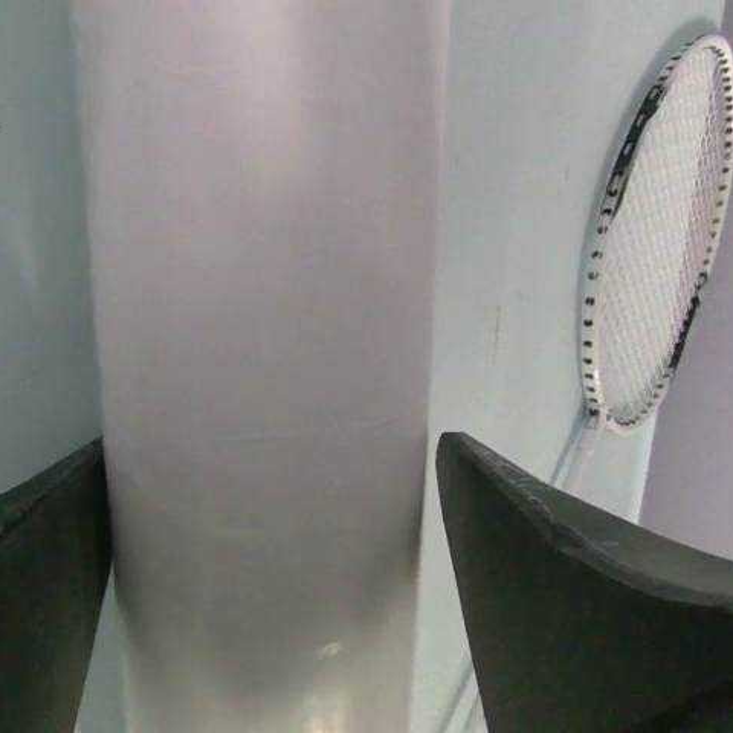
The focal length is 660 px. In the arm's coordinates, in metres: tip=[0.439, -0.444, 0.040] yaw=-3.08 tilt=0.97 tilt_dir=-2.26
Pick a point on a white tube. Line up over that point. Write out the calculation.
White tube: at (264, 100)
Spot straight below the gripper: (270, 446)
Gap right in the picture ≈ -0.019 m
Gap up in the picture ≈ 0.069 m
Picture right, in the arm's axes = (cos(yaw), sin(yaw)) = (cos(-3.08), sin(-3.08)) = (-0.998, -0.062)
Picture up, in the arm's axes = (-sin(yaw), cos(yaw)) = (0.062, -0.998)
Move = gap right * picture right + gap up * picture up = -0.019 * (-0.998, -0.062) + 0.069 * (0.062, -0.998) = (0.023, -0.068) m
New position = tip + move = (0.439, -0.444) + (0.023, -0.068) = (0.462, -0.512) m
Distance to move = sqrt(0.023^2 + (-0.068)^2) = 0.072 m
Lined up to begin with (within 0.02 m)? 0.072 >= 0.02, so no
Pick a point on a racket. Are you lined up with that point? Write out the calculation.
Racket: at (660, 213)
Spot straight below the gripper: (270, 446)
Gap right in the picture ≈ 0.328 m
Gap up in the picture ≈ 0.051 m
Picture right, in the arm's axes = (cos(yaw), sin(yaw)) = (cos(-3.08), sin(-3.08)) = (-0.998, -0.062)
Picture up, in the arm's axes = (-sin(yaw), cos(yaw)) = (0.062, -0.998)
Move = gap right * picture right + gap up * picture up = 0.328 * (-0.998, -0.062) + 0.051 * (0.062, -0.998) = (-0.324, -0.071) m
New position = tip + move = (0.439, -0.444) + (-0.324, -0.071) = (0.115, -0.515) m
Distance to move = sqrt((-0.324)^2 + (-0.071)^2) = 0.332 m
Lined up (within 0.02 m)? 0.332 >= 0.02, so no
